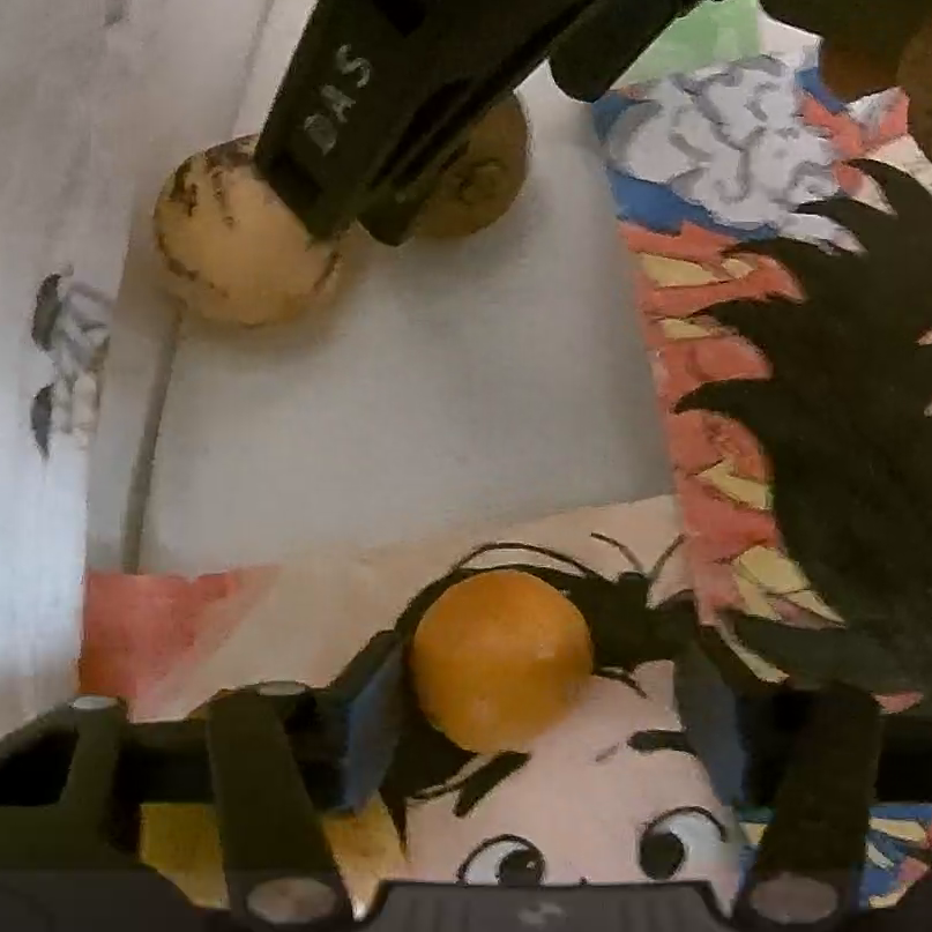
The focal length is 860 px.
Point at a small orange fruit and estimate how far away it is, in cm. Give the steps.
Location: (502, 677)
Edges: (433, 726), (564, 594)
Size in the image = sqrt((564 - 433)^2 + (726 - 594)^2) = 186 px
Real size ≈ 3.5 cm
Depth = focal length * real size / size in the image = 860 * 3.5 / 186 = 16.2 cm
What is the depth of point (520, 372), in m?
0.207
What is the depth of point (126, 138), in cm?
16.4
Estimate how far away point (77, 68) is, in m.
0.146
